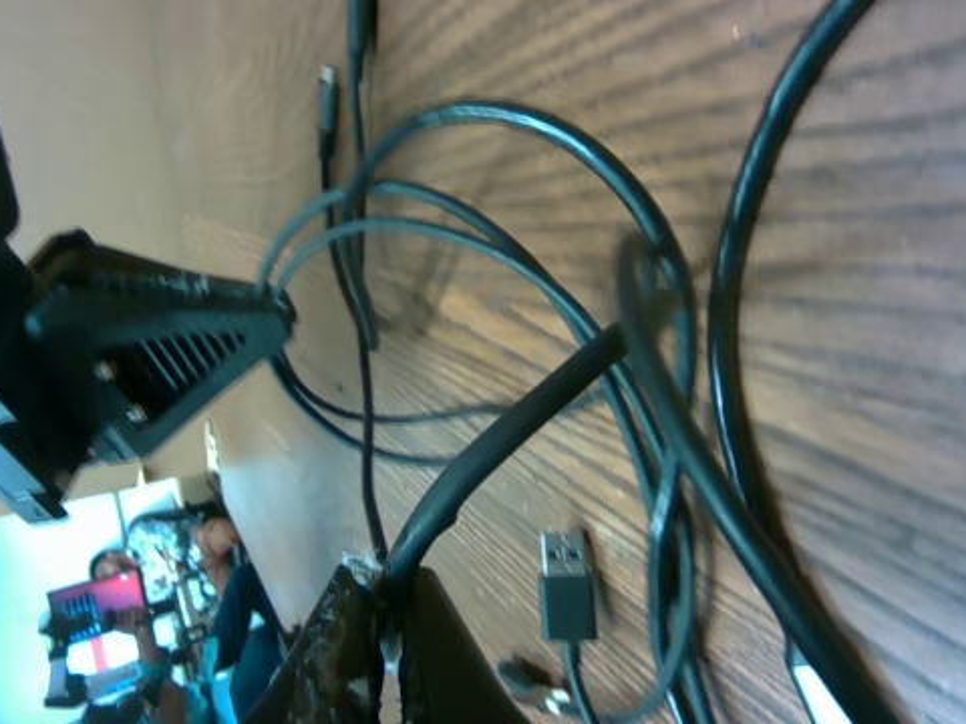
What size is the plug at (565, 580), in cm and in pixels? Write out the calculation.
Actual size ≈ 3.0 cm
Edge pixels: (562, 532), (570, 642)
Size in pixels = √((570 − 562)² + (642 − 532)²) = 110 px
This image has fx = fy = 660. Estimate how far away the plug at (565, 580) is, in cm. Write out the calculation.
Distance from the camera = focal length × actual size / size in pixels = 660 × 3.0 / 110 = 18.0 cm
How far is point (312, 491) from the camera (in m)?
0.462
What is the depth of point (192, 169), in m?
0.711
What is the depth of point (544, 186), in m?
0.179
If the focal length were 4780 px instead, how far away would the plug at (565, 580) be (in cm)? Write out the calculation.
Distance from the camera = focal length × actual size / size in pixels = 4780 × 3.0 / 110 = 130.4 cm
